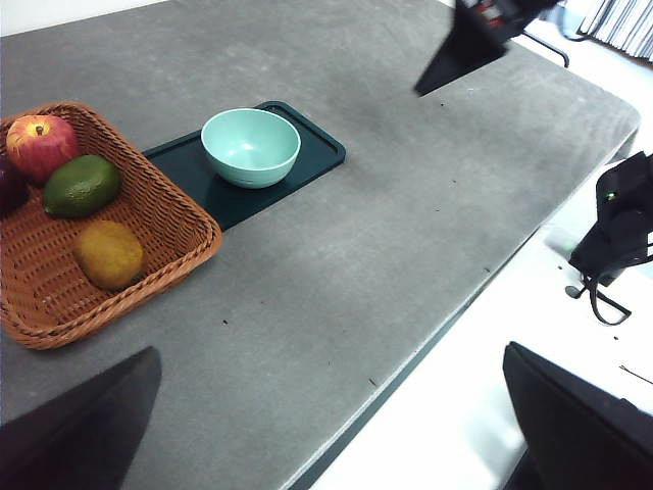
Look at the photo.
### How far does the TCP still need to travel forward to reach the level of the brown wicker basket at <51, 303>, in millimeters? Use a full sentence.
Depth-wise, along the approach, the brown wicker basket at <51, 303> lies in front of the fingers by 286 mm.

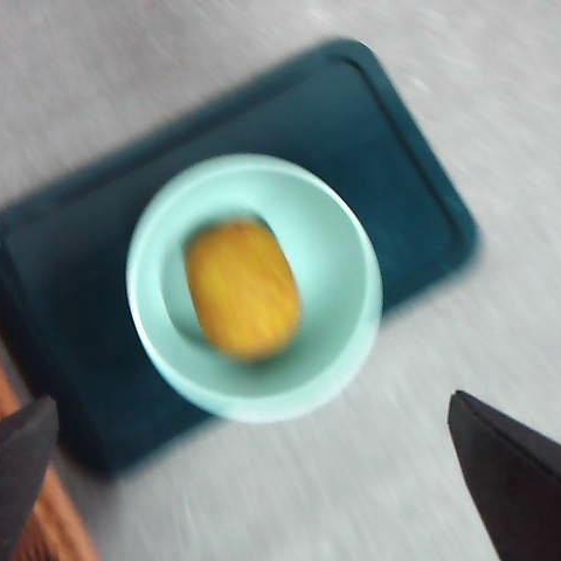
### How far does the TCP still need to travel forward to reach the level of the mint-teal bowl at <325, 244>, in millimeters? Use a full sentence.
Depth-wise, along the approach, the mint-teal bowl at <325, 244> lies in front of the fingers by 173 mm.

